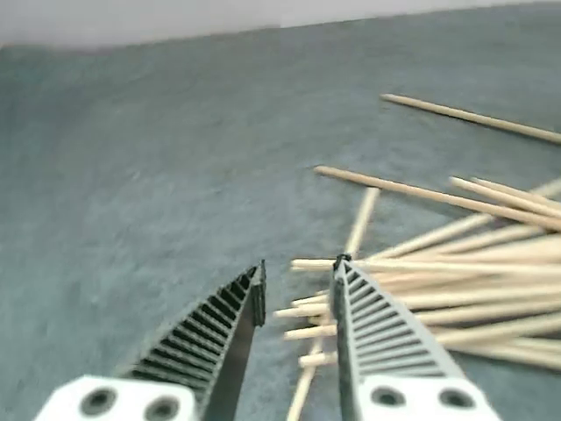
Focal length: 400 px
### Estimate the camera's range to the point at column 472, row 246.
9.3in

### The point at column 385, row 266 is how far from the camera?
8.6in

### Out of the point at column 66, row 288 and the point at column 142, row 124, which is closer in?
The point at column 66, row 288

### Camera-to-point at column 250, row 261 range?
9.9in

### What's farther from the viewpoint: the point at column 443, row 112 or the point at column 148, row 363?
The point at column 443, row 112

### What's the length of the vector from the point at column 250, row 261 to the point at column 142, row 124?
6.5in

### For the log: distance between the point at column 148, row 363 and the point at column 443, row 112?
11.4in

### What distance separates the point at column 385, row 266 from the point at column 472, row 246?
2.4in

